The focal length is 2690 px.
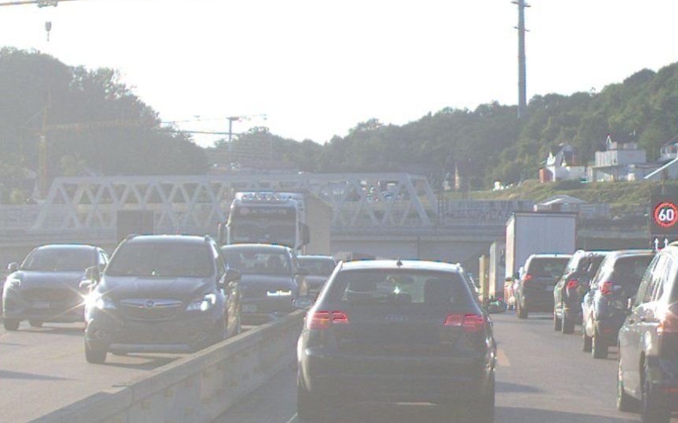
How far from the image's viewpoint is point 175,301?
3445cm

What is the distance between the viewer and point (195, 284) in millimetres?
34414

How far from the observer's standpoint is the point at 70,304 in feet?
159

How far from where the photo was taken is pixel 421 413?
24170 millimetres
